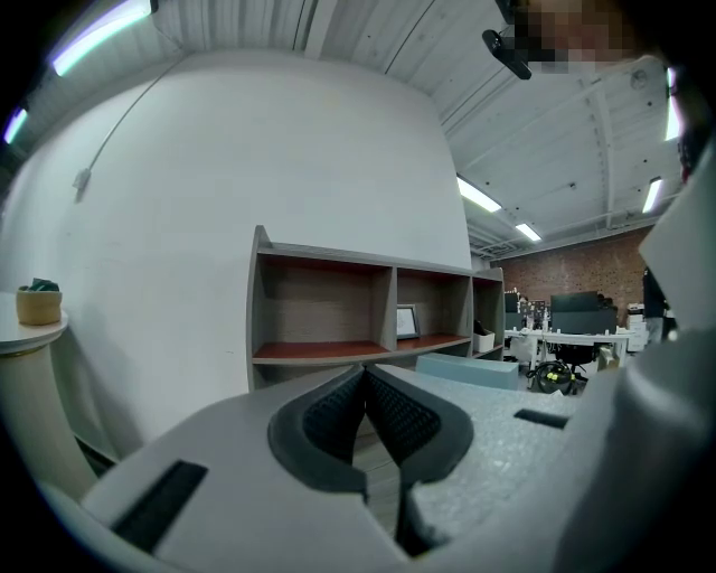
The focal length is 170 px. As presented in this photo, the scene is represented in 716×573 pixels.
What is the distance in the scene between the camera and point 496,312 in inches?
23.30

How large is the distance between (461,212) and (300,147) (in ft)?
2.522

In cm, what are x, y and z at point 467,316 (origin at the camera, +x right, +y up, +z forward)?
(35.0, -10.3, 49.2)

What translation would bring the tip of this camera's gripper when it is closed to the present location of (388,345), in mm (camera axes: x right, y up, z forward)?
(61, -90, 271)

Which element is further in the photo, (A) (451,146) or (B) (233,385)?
(A) (451,146)

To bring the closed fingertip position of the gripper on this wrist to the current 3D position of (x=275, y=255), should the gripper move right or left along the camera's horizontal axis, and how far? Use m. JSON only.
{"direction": "left", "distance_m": 0.174}

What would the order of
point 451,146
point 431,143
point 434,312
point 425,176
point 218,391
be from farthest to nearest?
point 451,146 → point 431,143 → point 425,176 → point 434,312 → point 218,391

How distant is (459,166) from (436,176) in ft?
5.147

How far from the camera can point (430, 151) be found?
2.332ft

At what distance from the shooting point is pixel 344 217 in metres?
0.498

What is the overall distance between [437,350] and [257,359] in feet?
1.875

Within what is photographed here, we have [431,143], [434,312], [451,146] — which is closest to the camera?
[434,312]

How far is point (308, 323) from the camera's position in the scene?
42.8cm

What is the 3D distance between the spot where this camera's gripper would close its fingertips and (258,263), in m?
0.300

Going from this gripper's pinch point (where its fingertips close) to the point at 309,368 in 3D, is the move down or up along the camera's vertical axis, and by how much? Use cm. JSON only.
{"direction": "down", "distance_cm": 17.2}

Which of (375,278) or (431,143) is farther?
(431,143)

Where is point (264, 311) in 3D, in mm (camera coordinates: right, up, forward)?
(-229, -65, 372)

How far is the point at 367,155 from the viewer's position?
21.95 inches

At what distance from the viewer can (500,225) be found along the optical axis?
9.521ft

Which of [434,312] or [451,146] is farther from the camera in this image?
[451,146]

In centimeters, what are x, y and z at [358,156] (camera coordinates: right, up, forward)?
(-0.4, 48.3, 54.3)

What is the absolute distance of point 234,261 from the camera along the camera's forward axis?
1.230 ft

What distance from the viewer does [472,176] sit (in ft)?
5.787

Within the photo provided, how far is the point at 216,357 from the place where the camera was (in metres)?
0.334

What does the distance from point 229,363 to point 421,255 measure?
2.245 ft

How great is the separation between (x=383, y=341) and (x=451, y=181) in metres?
0.867

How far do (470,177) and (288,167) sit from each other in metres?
2.429
